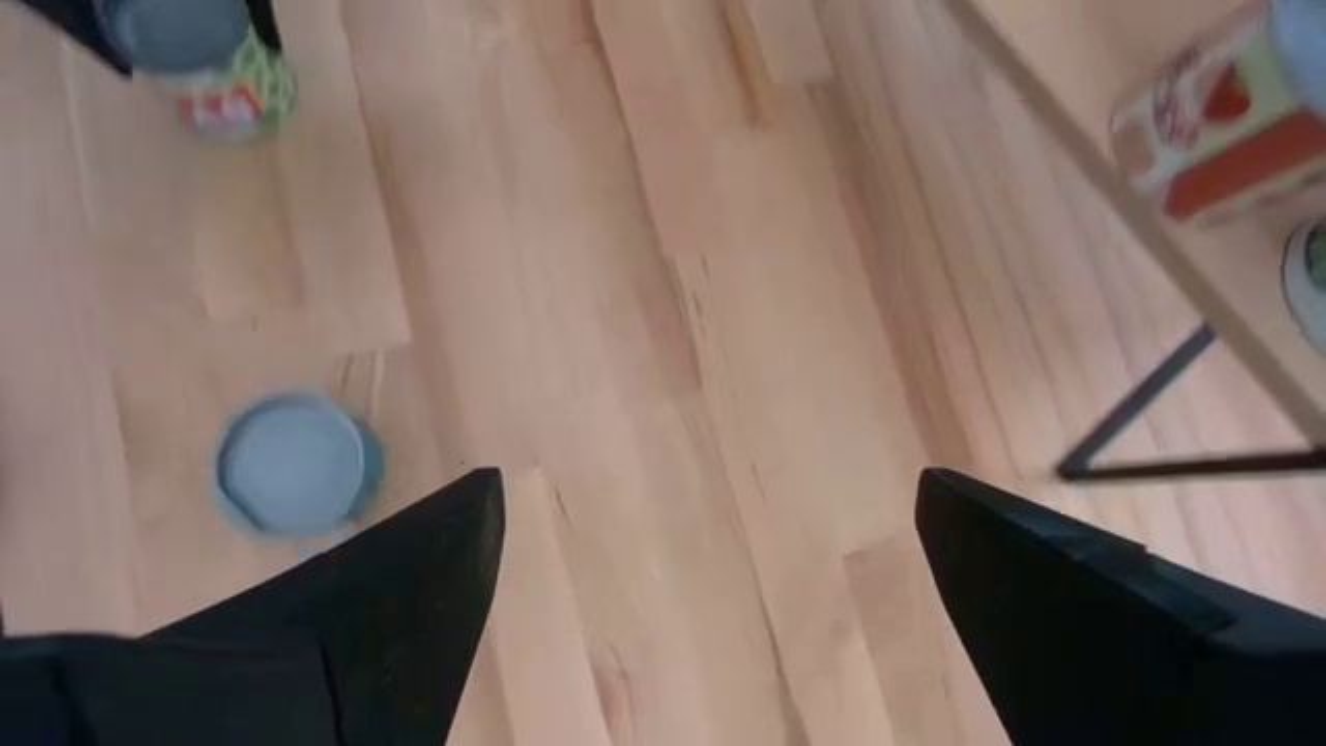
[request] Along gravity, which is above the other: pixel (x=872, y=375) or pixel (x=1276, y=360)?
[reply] It's pixel (x=1276, y=360).
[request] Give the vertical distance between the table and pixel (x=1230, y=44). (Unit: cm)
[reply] It's 19cm up.
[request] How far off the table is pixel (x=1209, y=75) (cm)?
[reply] Its height is 19cm.
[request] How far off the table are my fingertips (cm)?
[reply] The drop is 24cm.
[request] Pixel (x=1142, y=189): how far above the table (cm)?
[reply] Its height is 15cm.
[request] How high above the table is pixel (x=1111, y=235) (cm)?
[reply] It's 0cm up.
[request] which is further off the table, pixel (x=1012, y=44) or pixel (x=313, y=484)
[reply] Pixel (x=1012, y=44) is higher.
